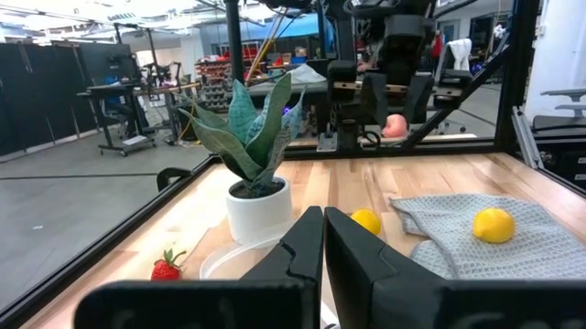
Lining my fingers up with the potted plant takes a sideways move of 7.3 centimetres to the left.
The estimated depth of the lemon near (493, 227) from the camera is 35.0 centimetres.
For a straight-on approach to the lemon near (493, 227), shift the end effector 22.5 centimetres to the right and 13.1 centimetres down.
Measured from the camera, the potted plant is 39.9 centimetres away.
